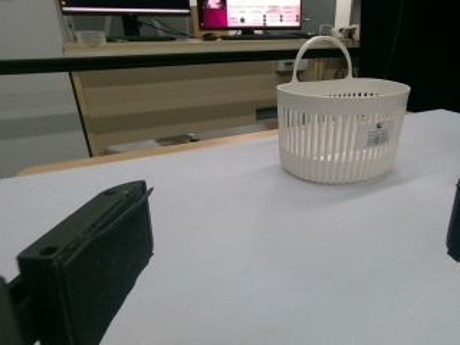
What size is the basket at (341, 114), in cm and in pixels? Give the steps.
True span ≈ 14.1 cm
Edge pixels: (278, 99), (400, 126)
Apparent span = √((400 − 278)² + (126 − 99)²) = 125 px
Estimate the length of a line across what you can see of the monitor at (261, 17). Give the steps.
True span ≈ 60.3 cm
Edge pixels: (199, 17), (301, 17)
Apparent span = 301 − 199 = 102 px
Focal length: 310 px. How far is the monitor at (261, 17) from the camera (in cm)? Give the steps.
Depth = focal length × true span ÷ apparent span = 310 × 60.3 ÷ 102 = 183.3 cm
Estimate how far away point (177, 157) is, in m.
0.44
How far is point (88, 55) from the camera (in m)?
1.18
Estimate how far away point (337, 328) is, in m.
0.18
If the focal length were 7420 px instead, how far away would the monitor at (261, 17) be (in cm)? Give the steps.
Depth = focal length × true span ÷ apparent span = 7420 × 60.3 ÷ 102 = 4386.5 cm
